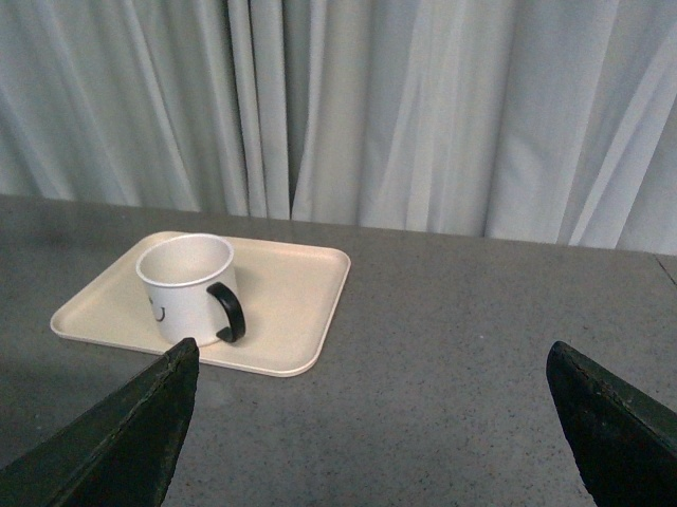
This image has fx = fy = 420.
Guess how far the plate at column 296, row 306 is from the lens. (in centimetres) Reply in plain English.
The plate at column 296, row 306 has a depth from the camera of 49.3 centimetres.
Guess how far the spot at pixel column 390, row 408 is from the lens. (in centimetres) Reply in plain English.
The spot at pixel column 390, row 408 has a depth from the camera of 37.2 centimetres.
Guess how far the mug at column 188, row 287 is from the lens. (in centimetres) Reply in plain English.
The mug at column 188, row 287 has a depth from the camera of 38.3 centimetres.
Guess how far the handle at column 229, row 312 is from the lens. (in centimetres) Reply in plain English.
The handle at column 229, row 312 has a depth from the camera of 39.3 centimetres.
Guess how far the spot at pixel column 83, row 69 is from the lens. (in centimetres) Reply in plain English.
The spot at pixel column 83, row 69 has a depth from the camera of 61.0 centimetres.
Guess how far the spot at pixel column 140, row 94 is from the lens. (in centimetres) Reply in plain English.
The spot at pixel column 140, row 94 has a depth from the camera of 62.8 centimetres.
